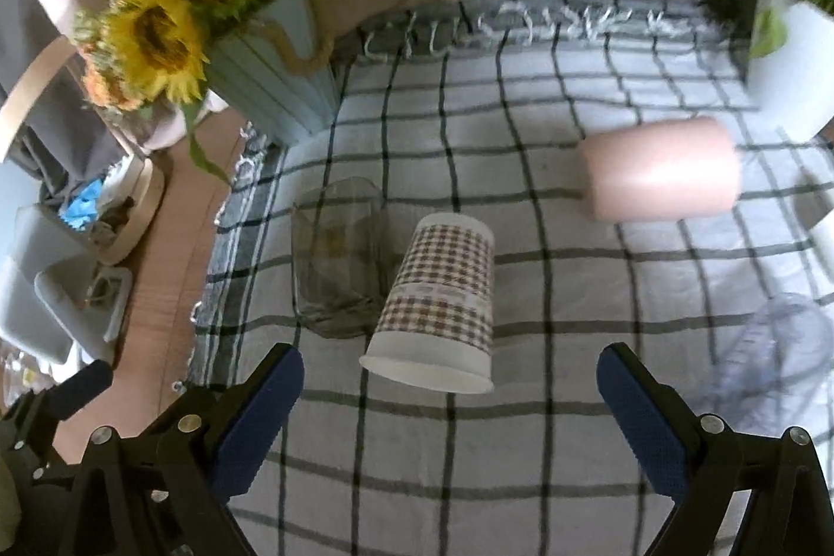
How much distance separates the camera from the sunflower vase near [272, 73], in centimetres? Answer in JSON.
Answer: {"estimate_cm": 26.9}
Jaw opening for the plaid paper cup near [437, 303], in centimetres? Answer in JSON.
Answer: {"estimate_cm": 5.6}
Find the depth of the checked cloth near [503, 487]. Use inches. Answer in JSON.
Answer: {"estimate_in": 7.0}
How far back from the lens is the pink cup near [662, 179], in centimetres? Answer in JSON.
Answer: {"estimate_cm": 19.6}
